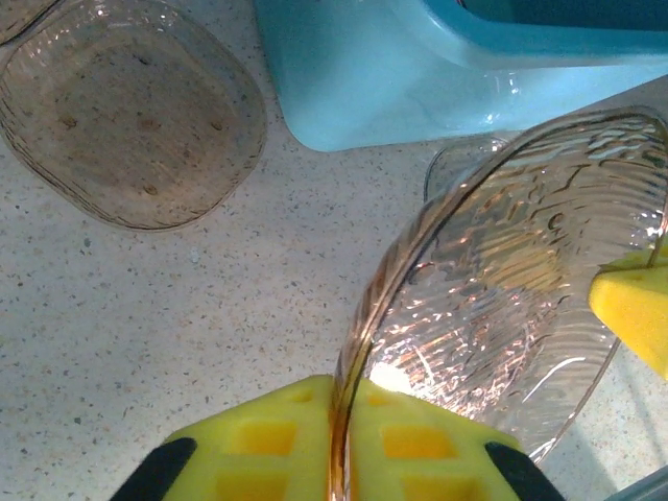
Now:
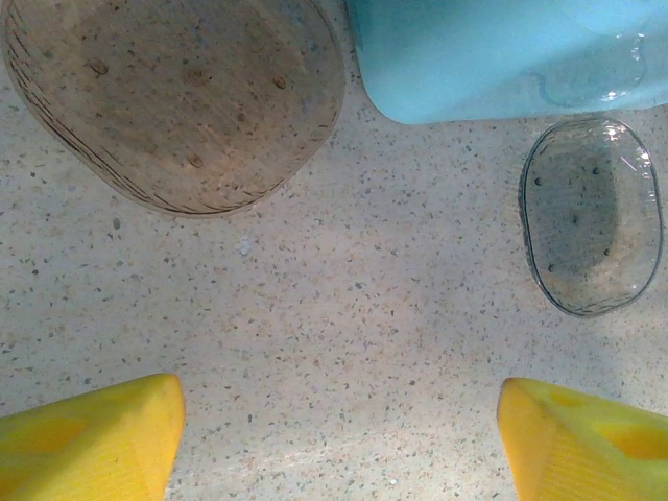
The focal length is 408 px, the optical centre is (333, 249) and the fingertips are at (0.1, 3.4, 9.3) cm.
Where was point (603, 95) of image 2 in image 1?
[484, 118]
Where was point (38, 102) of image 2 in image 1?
[22, 150]
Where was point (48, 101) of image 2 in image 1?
[30, 149]
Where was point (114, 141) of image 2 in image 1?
[83, 177]
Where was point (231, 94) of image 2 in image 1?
[177, 136]
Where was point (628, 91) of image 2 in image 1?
[504, 114]
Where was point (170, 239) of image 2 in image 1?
[132, 253]
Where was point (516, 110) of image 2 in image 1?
[410, 135]
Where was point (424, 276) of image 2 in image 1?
[350, 273]
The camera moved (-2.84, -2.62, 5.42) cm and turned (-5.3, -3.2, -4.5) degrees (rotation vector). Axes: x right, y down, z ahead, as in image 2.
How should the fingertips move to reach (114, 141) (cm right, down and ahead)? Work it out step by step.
Match in image 1: (83, 177)
Lens distortion: small
Without the rotation = (83, 177) rotated by (5.3, 3.2, 4.5) degrees = (116, 122)
Parallax in y = 122 - 141 = -19 px
Pixels from centre = 122 - 249 = -127 px
Depth = (focal length * move down - pixels from centre * move ahead) / parallax = (408 * (-2.62) - (-127) * 5.42) / (-19) = (-1068.96 - (-688.34)) / (-19) = -380.62 / (-19) = 20.0 cm
Right of the camera = (x - centre x) * depth / focal length = (114 - 333) * 20.0 / 408 = -10.7 cm
Down from the camera = (y - centre y) * depth / focal length = (141 - 249) * 20.0 / 408 = -5.3 cm
From the fingertips = (right, down, depth) - fingertips = (-10.7, -5.3, 20.0) - (0.1, 3.4, 9.3) = (-10.8, -8.7, 10.7) cm
Would closing now pinch that exact spot? no
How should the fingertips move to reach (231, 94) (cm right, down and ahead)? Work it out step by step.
Match in image 1: (177, 136)
Lens distortion: small
Without the rotation = (177, 136) rotated by (5.3, 3.2, 4.5) degrees = (209, 86)
Parallax in x = 209 - 231 = -22 px
Pixels from centre = 209 - 333 = -124 px
Depth = (focal length * move right - pixels from centre * move ahead) / parallax = (408 * (-2.84) - (-124) * 5.42) / (-22) = (-1158.72 - (-672.08)) / (-22) = -486.64 / (-22) = 22.1 cm
Right of the camera = (x - centre x) * depth / focal length = (231 - 333) * 22.1 / 408 = -5.5 cm
Down from the camera = (y - centre y) * depth / focal length = (94 - 249) * 22.1 / 408 = -8.4 cm
From the fingertips = (right, down, depth) - fingertips = (-5.5, -8.4, 22.1) - (0.1, 3.4, 9.3) = (-5.6, -11.8, 12.8) cm
Would closing now pinch that exact spot? no
